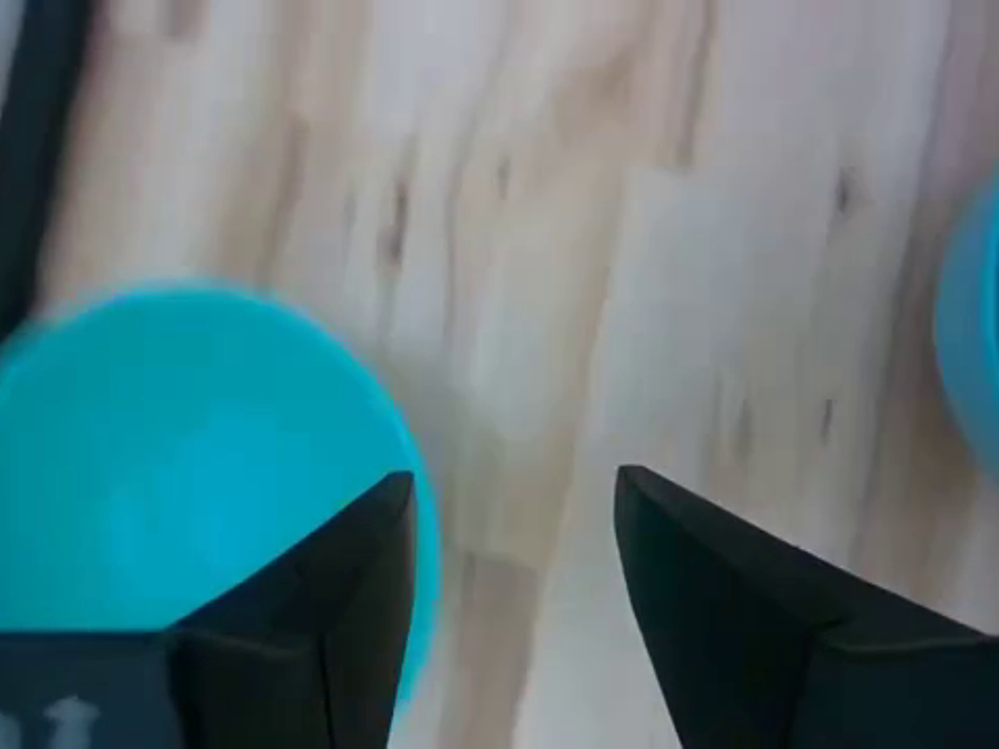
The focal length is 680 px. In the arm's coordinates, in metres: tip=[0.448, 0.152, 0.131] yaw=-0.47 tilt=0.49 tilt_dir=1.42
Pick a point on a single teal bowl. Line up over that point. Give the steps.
Single teal bowl: at (163, 469)
Spot straight below the gripper: (540, 477)
Offset right in the image ≈ -0.127 m
Offset up in the image ≈ 0.004 m
Image right, in the arm's axes = (cos(yaw), sin(yaw)) = (cos(-0.47), sin(-0.47)) = (0.892, -0.453)
Image up, in the arm's axes = (-sin(yaw), cos(yaw)) = (0.453, 0.892)
Move = offset right · image right + offset up · image up = -0.127 · (0.892, -0.453) + 0.004 · (0.453, 0.892) = (-0.111, 0.061) m
New position = tip + move = (0.448, 0.152) + (-0.111, 0.061) = (0.337, 0.213) m
Length of the move = √((-0.111)² + 0.061²) = 0.127 m
Lined up before moving (within 0.02 m)? 0.127 ≥ 0.02, so no
